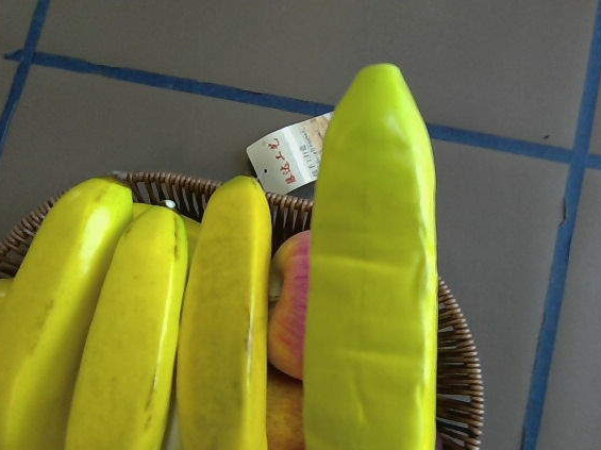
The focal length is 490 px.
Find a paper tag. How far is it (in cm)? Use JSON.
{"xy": [285, 159], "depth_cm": 32.9}
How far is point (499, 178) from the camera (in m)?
0.329
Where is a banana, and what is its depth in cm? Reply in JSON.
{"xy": [34, 350], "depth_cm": 21.5}
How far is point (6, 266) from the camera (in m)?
0.302
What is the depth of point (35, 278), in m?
0.224
